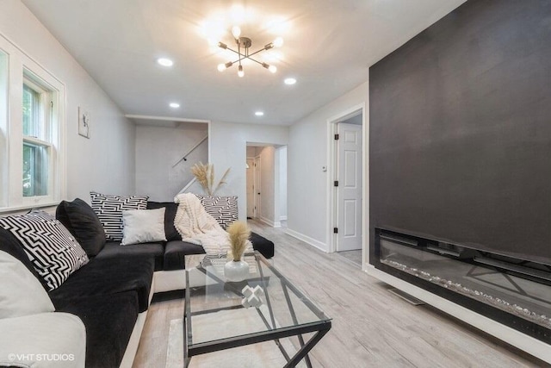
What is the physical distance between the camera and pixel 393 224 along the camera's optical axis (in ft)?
8.37

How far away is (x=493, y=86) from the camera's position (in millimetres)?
1684

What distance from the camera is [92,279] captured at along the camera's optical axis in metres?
1.57

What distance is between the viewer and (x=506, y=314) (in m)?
1.60

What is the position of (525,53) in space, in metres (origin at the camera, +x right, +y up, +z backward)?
(1.52, 0.79, -1.53)

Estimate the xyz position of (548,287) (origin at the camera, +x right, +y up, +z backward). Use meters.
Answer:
(1.54, -0.58, -1.41)

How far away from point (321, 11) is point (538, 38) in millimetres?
1351

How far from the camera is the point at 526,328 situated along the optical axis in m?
1.50

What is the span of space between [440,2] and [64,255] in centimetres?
311

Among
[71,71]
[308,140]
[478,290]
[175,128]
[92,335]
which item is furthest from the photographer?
[175,128]

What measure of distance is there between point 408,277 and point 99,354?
2365 millimetres

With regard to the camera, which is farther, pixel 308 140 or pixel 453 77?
pixel 308 140

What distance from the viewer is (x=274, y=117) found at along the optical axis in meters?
4.96

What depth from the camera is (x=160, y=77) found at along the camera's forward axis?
3111 mm

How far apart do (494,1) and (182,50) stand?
2.51 meters

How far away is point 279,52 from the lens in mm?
2490

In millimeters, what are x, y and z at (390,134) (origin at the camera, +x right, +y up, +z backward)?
(1199, 521, -2611)

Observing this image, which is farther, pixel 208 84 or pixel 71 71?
pixel 208 84

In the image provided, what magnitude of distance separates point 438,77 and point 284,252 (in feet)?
9.91

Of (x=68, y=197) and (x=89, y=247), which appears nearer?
(x=89, y=247)

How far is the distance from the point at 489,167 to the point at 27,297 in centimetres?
260

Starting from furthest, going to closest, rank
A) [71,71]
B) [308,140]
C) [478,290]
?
[308,140] > [71,71] > [478,290]

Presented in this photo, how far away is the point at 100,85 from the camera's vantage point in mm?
3359
